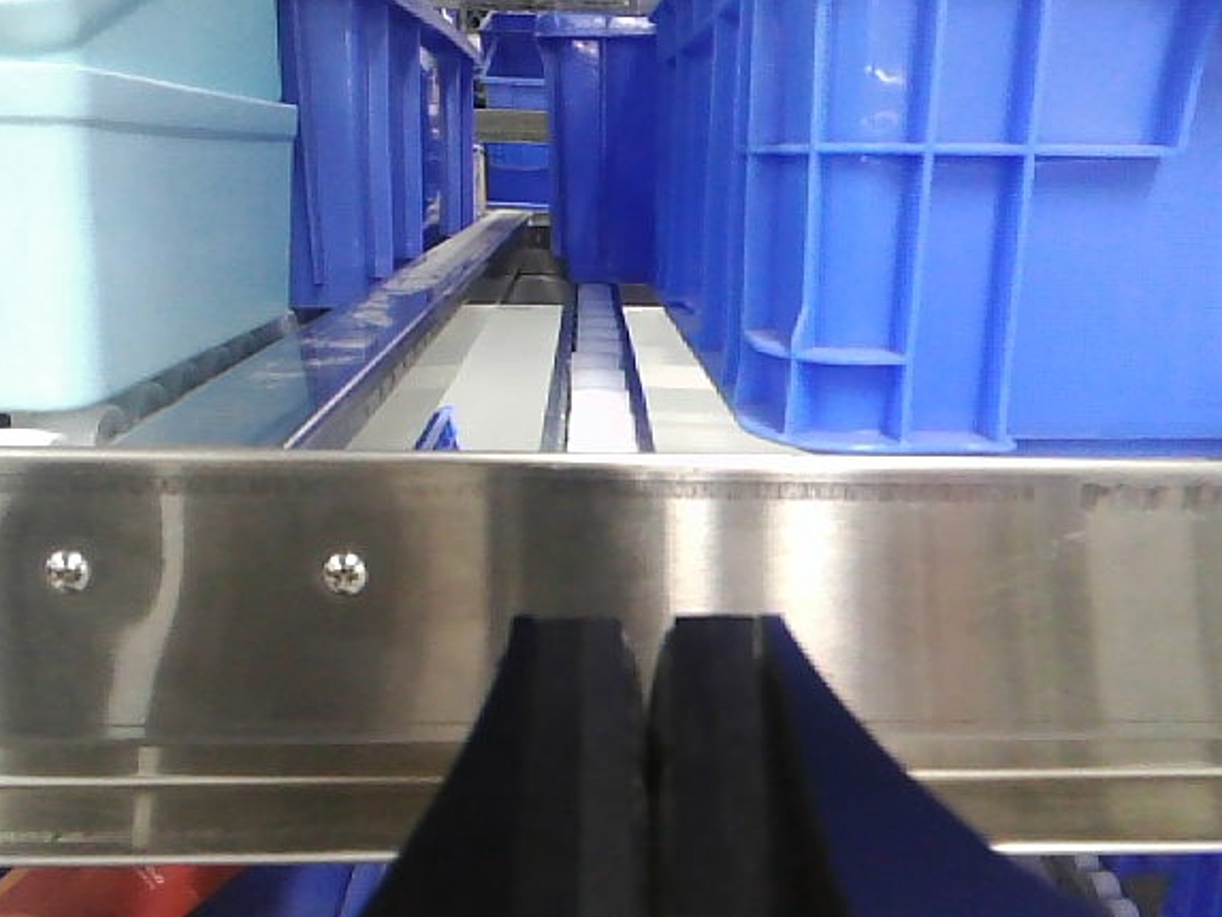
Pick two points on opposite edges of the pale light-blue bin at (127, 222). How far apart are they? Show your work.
Real size: about 9.6 cm
Edges: (127, 77), (127, 387)
Size in pixels = 387 - 77 = 310 px
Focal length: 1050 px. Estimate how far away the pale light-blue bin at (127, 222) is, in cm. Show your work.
Depth = focal length * real size / size in pixels = 1050 * 9.6 / 310 = 32.5 cm
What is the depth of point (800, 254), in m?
0.28
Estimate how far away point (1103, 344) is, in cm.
28.7
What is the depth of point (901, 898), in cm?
6.5
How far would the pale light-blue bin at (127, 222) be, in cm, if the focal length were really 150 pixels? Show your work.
Depth = focal length * real size / size in pixels = 150 * 9.6 / 310 = 4.6 cm
